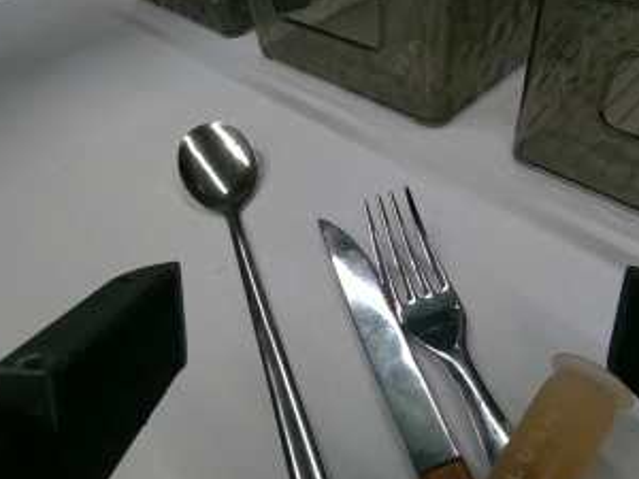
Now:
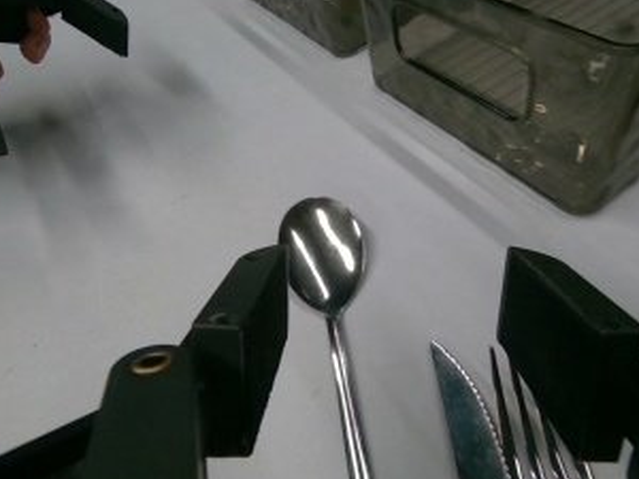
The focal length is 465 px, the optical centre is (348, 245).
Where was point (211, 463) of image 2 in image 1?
hidden
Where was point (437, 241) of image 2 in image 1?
[321, 154]
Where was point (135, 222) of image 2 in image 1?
[31, 171]
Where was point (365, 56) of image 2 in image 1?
[253, 34]
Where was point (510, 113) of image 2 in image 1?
[369, 45]
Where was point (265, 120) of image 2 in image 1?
[161, 85]
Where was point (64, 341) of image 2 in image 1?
out of view
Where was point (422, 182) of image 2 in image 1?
[307, 116]
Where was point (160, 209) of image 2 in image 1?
[58, 159]
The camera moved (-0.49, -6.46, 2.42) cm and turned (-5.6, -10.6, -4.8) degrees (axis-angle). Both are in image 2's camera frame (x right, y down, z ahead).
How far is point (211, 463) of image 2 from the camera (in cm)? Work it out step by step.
Same point in image 1: hidden, so can't triangulate
Depth by eye ≈ 15.9 cm
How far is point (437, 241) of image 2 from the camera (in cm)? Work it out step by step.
Same point in image 1: (321, 154)
Lens distortion: small
Corrected for the turn = (321, 154) rotated by (5.6, 10.6, 4.8) degrees = (418, 106)
Parallax in y = 106 - 241 = -135 px
Pixels from centre = 106 - 245 = -139 px
Depth = (focal length * move down - pixels from centre * move ahead) / parallax = (465 * (-6.46) - (-139) * 2.42) / (-135) = (-3003.9 - (-336.38)) / (-135) = -2667.52 / (-135) = 19.8 cm
